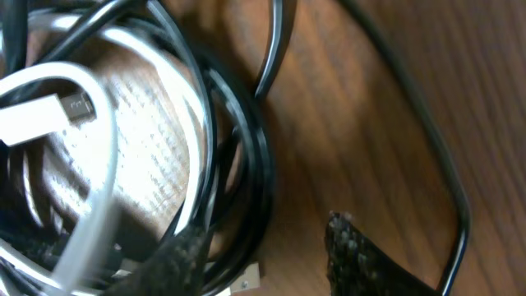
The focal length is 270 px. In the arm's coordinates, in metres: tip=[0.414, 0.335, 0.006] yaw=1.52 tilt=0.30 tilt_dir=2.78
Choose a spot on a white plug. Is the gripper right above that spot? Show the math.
White plug: pixel (37, 115)
Where the gripper would land: (258, 234)
Error right in the picture: about -0.073 m
Error up in the picture: about 0.045 m
Picture right, in the arm's axes = (cos(yaw), sin(yaw)) = (cos(1.52), sin(1.52)) = (0.051, 0.999)
Picture up, in the arm's axes = (-sin(yaw), cos(yaw)) = (-0.999, 0.051)
Move = error right * picture right + error up * picture up = -0.073 * (0.051, 0.999) + 0.045 * (-0.999, 0.051) = (-0.049, -0.071) m
Goal = tip + move = (0.414, 0.335) + (-0.049, -0.071) = (0.365, 0.264) m
Length of the move = sqrt((-0.049)^2 + (-0.071)^2) = 0.086 m
Lined up (within 0.02 m)? 0.086 >= 0.02, so no
